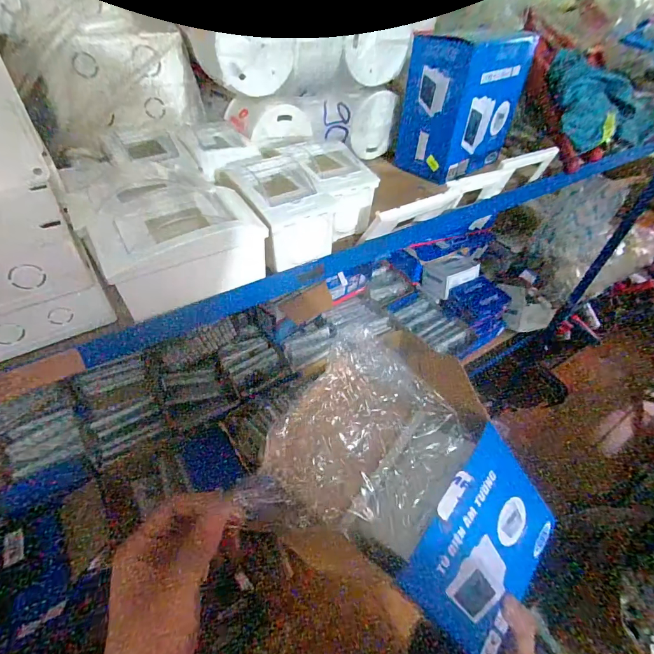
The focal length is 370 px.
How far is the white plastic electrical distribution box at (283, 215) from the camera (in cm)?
37.4
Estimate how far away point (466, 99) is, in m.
0.479
